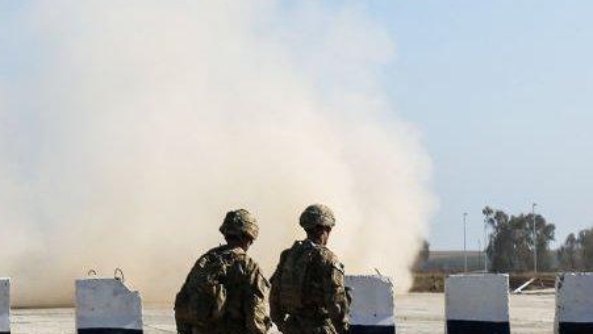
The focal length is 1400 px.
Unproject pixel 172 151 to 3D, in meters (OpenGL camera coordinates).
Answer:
(-3.83, 0.46, -43.41)

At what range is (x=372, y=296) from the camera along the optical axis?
63.3 feet

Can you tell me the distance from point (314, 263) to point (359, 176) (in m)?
33.8

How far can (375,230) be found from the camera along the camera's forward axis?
44.0 metres

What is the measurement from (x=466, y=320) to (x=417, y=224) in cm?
2535

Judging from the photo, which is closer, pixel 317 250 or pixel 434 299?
pixel 317 250

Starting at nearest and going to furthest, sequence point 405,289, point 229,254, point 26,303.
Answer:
point 229,254 → point 26,303 → point 405,289

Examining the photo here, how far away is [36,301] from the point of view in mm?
38733

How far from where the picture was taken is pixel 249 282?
9824mm

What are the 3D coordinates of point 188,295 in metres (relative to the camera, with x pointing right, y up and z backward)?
(-0.76, -0.90, -9.84)

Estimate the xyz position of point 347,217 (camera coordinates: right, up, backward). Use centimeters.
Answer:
(156, -155, -4358)

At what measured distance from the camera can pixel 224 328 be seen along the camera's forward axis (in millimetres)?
9781

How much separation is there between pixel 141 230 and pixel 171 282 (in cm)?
210

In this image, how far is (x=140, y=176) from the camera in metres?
42.9

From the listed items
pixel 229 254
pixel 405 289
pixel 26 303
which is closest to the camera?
pixel 229 254

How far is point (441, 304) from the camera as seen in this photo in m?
37.0

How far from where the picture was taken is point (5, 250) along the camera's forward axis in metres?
44.1

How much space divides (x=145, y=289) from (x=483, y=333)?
21.4 metres

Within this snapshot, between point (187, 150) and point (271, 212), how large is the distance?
3297 millimetres

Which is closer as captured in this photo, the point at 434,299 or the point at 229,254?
the point at 229,254

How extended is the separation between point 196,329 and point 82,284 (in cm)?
878

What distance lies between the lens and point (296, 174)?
141 ft

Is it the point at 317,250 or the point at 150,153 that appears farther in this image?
the point at 150,153
